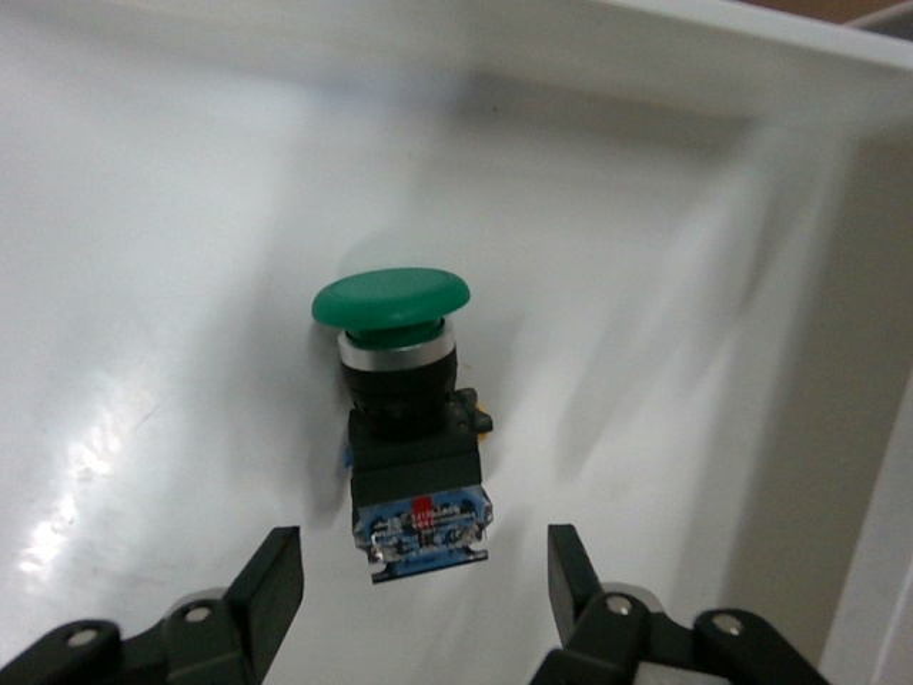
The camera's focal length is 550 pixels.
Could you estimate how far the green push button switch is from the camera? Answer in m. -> The green push button switch sits about 0.13 m away.
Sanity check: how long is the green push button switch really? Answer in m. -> Roughly 0.04 m at its longest.
